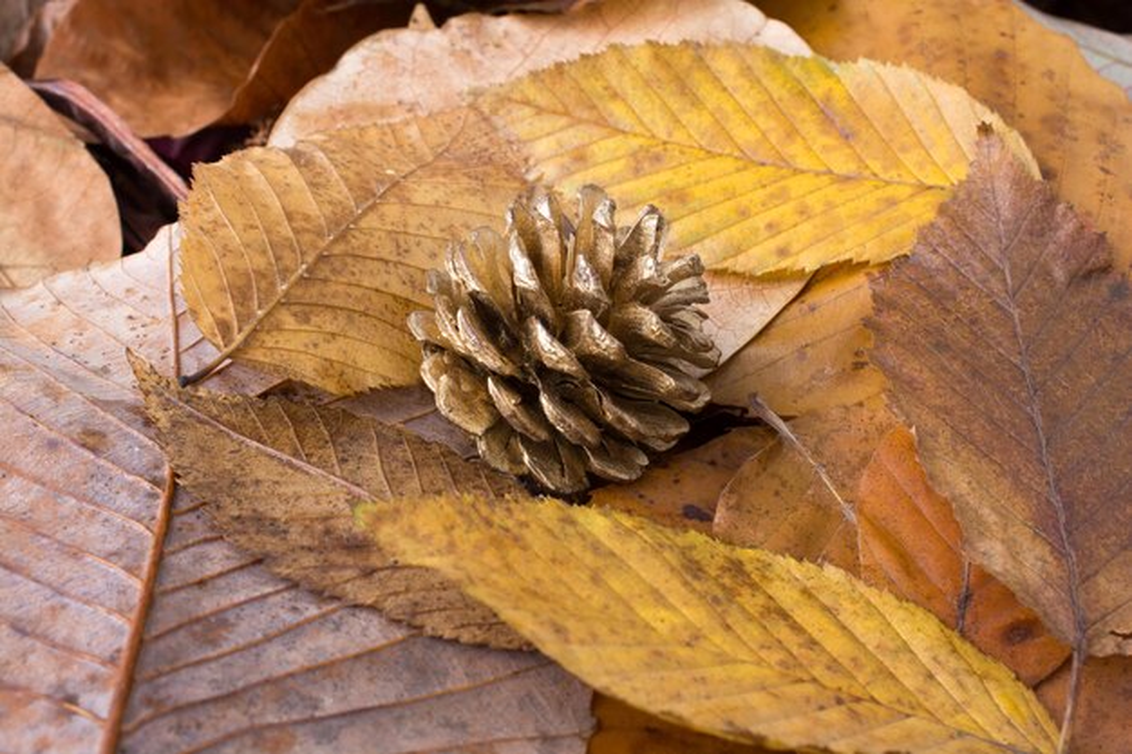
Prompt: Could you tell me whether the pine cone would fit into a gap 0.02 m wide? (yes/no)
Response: no

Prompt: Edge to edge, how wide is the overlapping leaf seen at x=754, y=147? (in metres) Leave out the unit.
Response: 0.035

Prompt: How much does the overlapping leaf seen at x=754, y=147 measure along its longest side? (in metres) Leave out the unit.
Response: 0.084

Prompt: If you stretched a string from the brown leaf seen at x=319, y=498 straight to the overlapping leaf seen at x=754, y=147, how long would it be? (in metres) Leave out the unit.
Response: 0.095

